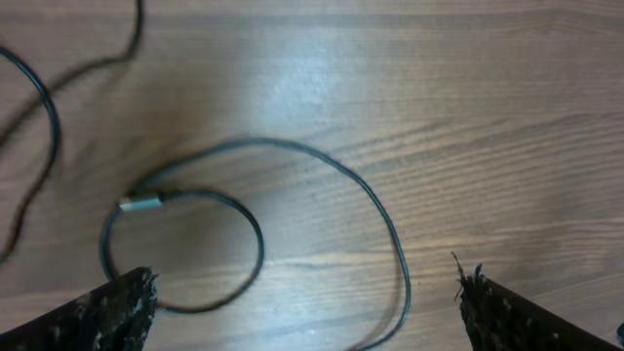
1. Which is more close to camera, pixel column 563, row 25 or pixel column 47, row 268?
Pixel column 47, row 268
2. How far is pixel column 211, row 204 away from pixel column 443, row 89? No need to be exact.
About 0.23 m
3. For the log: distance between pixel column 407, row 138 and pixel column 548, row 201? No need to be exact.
About 0.19 m
